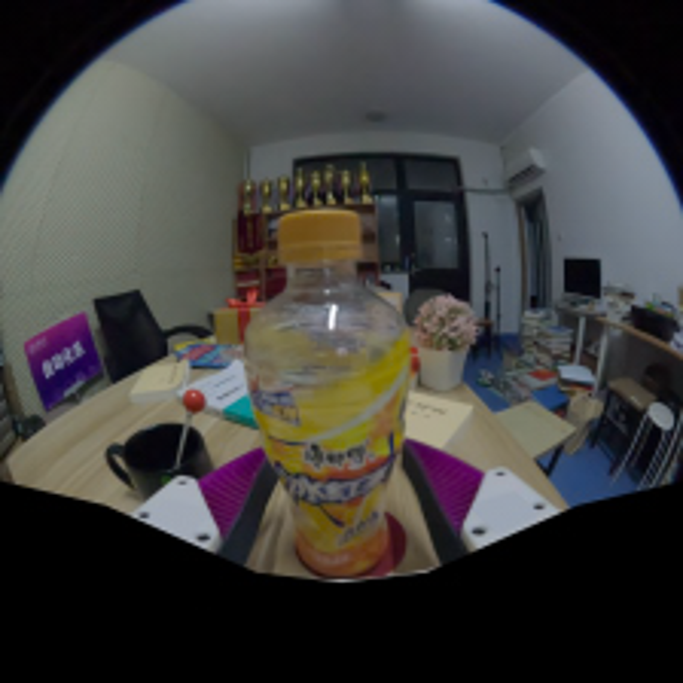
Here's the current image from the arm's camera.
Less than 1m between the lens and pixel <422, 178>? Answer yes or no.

No.

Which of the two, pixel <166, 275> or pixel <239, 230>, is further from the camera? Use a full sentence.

Of pixel <166, 275> and pixel <239, 230>, the one farther from the camera is pixel <239, 230>.

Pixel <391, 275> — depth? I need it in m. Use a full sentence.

From the viewpoint of this photo, pixel <391, 275> is 3.38m away.

